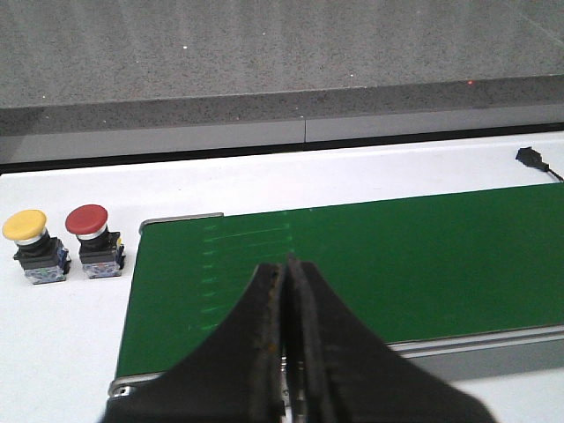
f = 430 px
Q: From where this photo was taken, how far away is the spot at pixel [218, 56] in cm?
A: Estimated at 61.9 cm.
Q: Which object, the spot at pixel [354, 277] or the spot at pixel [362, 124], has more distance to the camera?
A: The spot at pixel [362, 124], it's more distant.
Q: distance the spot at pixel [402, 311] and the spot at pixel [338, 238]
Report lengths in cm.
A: The distance is about 8.7 cm.
